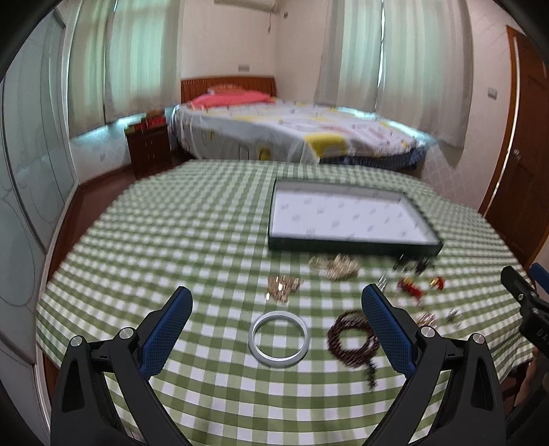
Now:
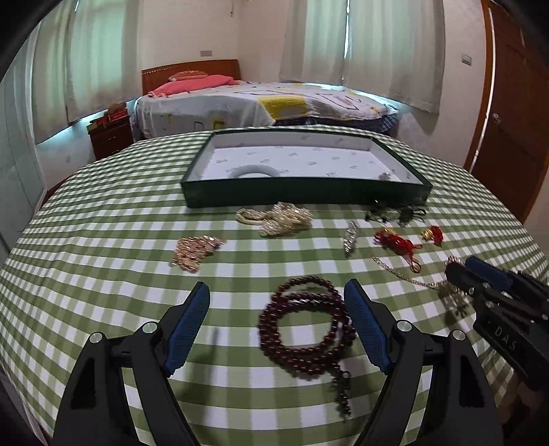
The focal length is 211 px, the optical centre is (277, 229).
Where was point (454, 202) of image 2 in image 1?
[461, 253]
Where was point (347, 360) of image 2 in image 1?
[375, 358]
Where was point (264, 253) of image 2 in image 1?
[328, 292]
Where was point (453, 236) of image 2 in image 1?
[453, 283]
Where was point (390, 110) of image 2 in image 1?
[418, 143]
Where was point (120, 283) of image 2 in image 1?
[227, 309]
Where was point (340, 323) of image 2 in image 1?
[372, 337]
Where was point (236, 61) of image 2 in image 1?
[273, 79]
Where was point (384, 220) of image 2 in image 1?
[406, 270]
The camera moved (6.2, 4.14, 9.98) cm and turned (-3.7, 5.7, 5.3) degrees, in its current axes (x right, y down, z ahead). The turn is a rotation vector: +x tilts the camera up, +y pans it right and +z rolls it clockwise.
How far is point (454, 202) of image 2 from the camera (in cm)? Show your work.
Same point in image 1: (461, 253)
Lens distortion: too large to triangulate
Depth ≈ 28.2 cm
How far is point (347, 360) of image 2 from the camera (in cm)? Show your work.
Same point in image 1: (375, 358)
Lens distortion: too large to triangulate
Depth ≈ 11.4 cm
